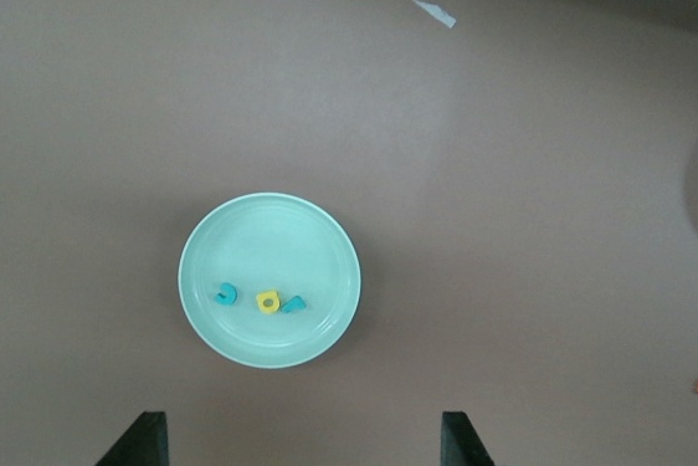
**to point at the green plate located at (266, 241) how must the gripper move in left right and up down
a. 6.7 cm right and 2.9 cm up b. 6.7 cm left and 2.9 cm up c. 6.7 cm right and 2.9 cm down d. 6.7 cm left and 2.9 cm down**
b. 6.7 cm left and 2.9 cm up

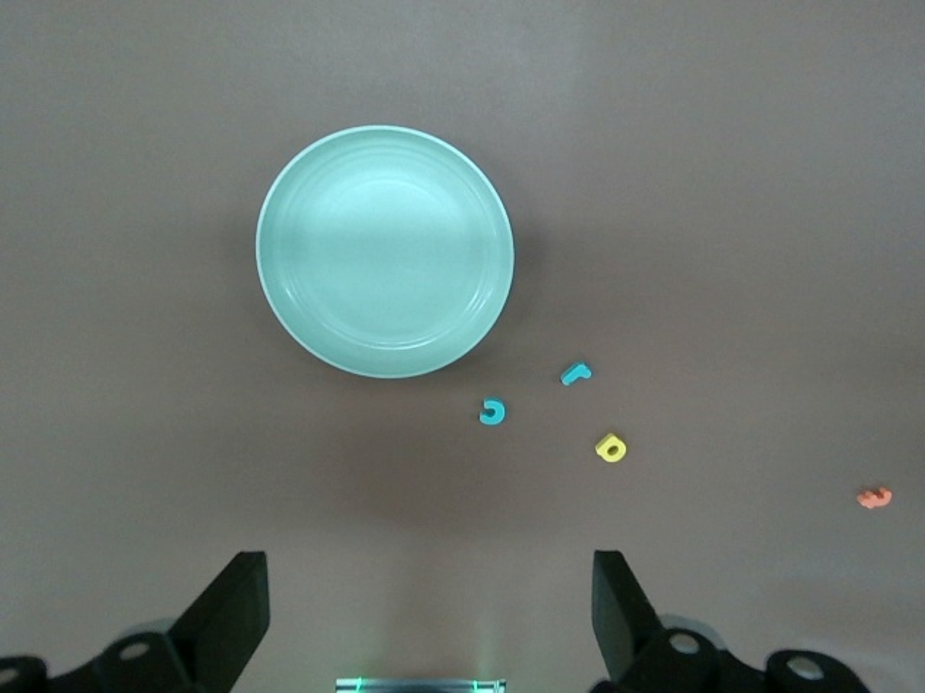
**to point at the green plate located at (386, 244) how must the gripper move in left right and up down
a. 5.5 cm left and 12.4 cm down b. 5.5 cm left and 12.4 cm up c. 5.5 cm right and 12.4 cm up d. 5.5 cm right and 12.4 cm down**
b. 5.5 cm left and 12.4 cm up

